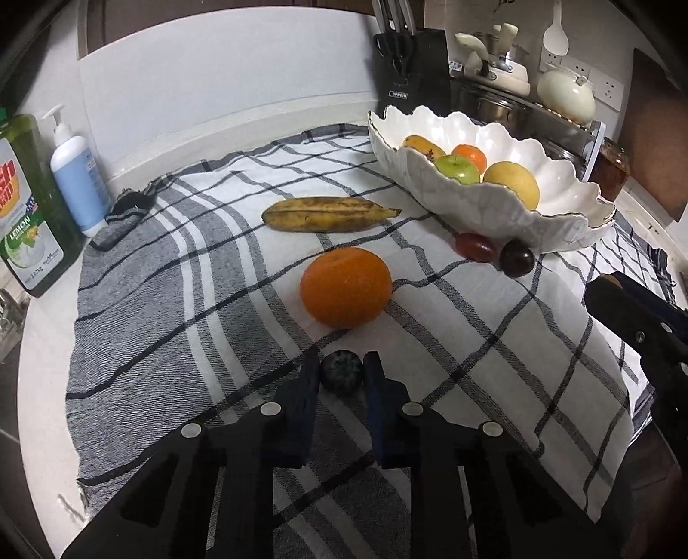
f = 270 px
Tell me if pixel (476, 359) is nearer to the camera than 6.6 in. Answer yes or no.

yes

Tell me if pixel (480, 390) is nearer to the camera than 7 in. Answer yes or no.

yes

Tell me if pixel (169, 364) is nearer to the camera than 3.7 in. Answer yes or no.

no

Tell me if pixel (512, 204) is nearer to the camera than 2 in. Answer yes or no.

no

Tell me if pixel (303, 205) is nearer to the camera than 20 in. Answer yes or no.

yes

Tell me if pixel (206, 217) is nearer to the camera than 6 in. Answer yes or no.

no

